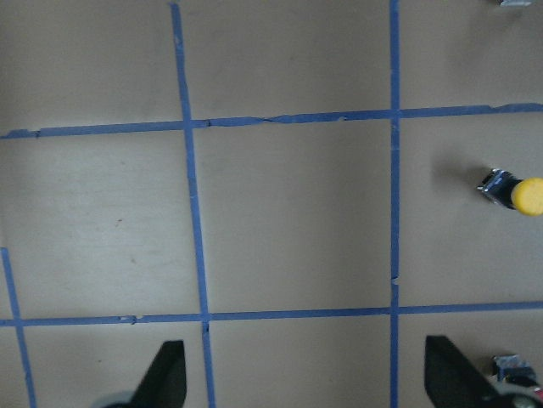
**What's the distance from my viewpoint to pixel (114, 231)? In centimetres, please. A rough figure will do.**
49 centimetres

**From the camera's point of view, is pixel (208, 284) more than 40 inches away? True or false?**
false

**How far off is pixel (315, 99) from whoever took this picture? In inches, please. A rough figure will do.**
18 inches

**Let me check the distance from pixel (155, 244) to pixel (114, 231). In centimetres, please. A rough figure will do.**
5 centimetres

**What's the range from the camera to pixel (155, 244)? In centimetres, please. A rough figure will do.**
49 centimetres

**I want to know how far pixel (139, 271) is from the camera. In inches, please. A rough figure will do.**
20 inches

